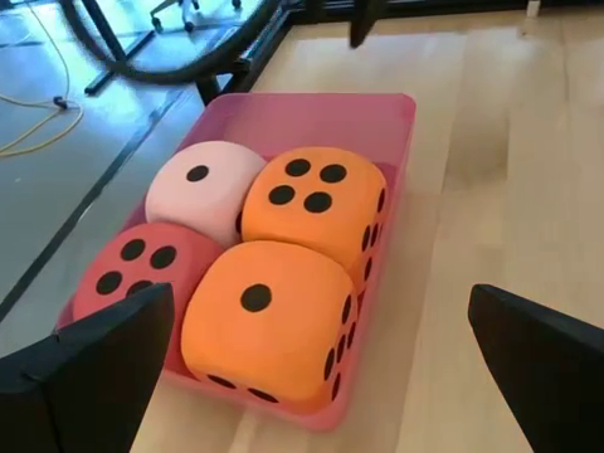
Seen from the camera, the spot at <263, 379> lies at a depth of 196 millimetres.
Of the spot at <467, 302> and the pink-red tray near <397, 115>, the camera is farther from the pink-red tray near <397, 115>.
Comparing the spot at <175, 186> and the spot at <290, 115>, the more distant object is the spot at <290, 115>.
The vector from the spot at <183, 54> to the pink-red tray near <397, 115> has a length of 2248 millimetres.
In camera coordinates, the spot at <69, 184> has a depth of 1659 millimetres.
